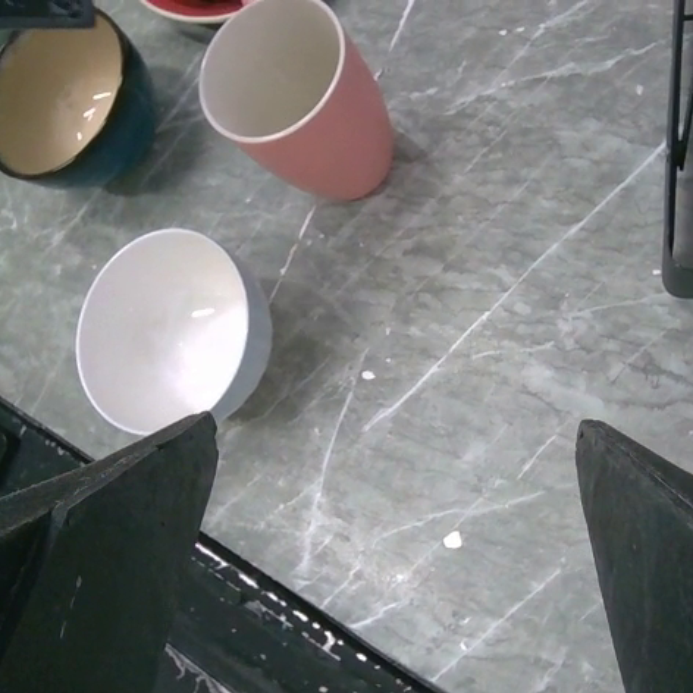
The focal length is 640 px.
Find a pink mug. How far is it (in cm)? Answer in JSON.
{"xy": [289, 96], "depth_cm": 36.9}
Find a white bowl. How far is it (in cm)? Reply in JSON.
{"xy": [173, 326], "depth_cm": 39.4}
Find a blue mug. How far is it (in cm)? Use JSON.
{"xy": [65, 102], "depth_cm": 45.3}
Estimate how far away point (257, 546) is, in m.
0.385
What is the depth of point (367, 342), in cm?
38.5
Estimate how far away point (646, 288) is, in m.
0.340
